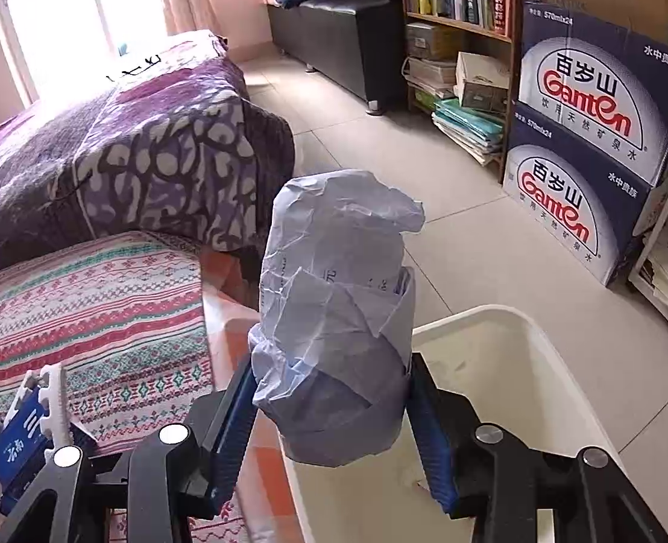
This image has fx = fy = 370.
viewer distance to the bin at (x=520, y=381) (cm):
30.1
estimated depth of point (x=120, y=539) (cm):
18.7
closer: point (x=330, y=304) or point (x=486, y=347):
point (x=330, y=304)
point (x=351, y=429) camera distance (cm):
9.3
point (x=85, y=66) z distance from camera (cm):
182.1
